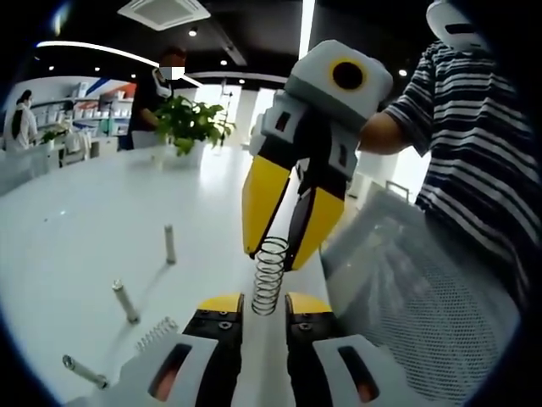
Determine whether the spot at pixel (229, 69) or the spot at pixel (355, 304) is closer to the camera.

the spot at pixel (355, 304)

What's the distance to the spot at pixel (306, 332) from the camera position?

6.5 centimetres

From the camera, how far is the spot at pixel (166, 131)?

65.0 centimetres

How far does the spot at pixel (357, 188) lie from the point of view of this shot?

390.5 centimetres

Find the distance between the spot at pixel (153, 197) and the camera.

39.5 centimetres

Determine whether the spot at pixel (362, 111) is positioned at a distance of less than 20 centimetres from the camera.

yes

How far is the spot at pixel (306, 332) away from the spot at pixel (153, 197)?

46.4 centimetres

